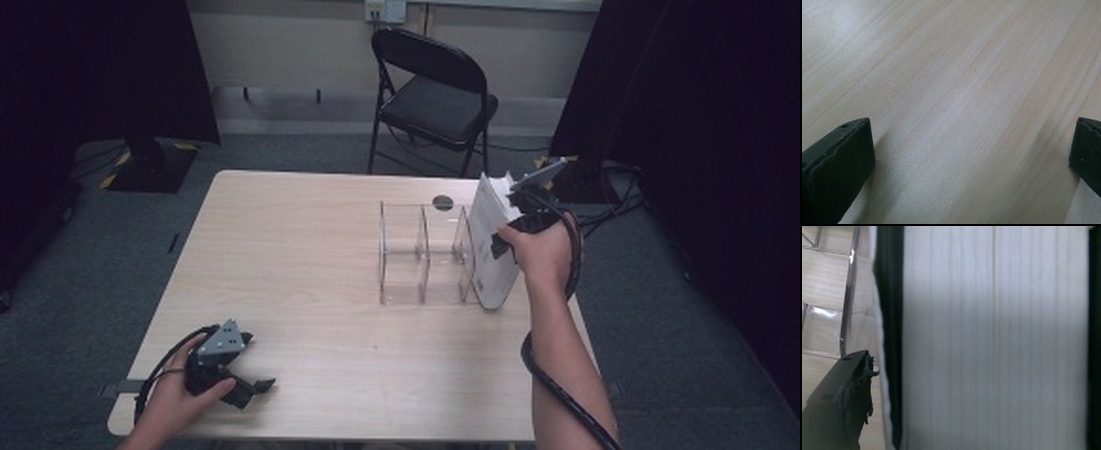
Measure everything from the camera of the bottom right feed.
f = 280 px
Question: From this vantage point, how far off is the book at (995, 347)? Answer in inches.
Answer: 2.7 in

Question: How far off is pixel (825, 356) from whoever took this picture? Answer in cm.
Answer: 25.5 cm

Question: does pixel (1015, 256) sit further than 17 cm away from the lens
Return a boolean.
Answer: False

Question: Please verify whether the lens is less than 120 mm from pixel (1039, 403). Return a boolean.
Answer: True

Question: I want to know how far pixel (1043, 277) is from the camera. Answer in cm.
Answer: 6.9 cm

